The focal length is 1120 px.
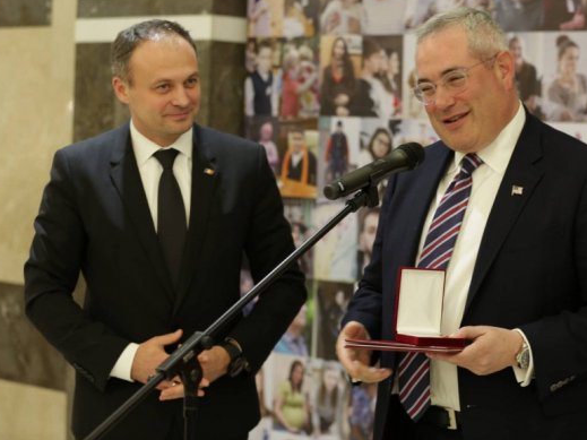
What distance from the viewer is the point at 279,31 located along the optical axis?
521 centimetres

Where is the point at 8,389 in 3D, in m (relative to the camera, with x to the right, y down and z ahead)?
(-1.55, 0.93, 6.17)

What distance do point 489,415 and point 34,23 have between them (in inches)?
154

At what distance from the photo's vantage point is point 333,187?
2.58 metres

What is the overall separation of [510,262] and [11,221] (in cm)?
378

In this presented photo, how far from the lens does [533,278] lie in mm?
2894

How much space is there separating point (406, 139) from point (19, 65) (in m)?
2.34

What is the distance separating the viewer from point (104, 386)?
11.2ft

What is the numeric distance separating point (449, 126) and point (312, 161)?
2162 mm

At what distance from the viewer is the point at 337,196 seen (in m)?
2.59

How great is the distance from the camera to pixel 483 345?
8.91 feet

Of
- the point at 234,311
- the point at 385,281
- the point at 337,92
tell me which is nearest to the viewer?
the point at 234,311

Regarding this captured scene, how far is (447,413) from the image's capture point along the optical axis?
2970mm

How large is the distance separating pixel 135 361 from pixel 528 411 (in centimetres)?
116

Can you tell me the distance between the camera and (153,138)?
3.56 meters

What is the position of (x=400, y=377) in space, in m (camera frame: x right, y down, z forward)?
(0.30, 0.43, 3.08)

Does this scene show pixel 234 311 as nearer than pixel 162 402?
Yes

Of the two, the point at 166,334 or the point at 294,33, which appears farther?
the point at 294,33

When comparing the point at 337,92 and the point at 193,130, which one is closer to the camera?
the point at 193,130

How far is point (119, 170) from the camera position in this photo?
3.53m

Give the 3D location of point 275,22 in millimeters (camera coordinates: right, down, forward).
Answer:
(-84, -924, 5228)

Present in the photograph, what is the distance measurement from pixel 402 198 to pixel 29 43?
3.35 metres

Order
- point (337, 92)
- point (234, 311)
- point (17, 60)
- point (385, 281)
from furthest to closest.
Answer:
point (17, 60), point (337, 92), point (385, 281), point (234, 311)
